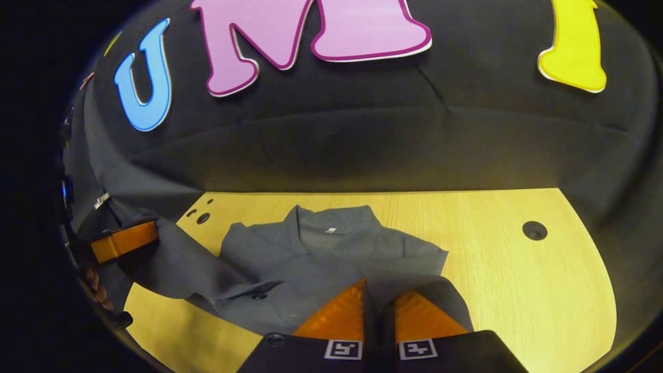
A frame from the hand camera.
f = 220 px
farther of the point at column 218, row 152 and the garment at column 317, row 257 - The point at column 218, row 152
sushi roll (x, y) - Sushi roll not found
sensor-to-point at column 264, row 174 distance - 0.52 metres
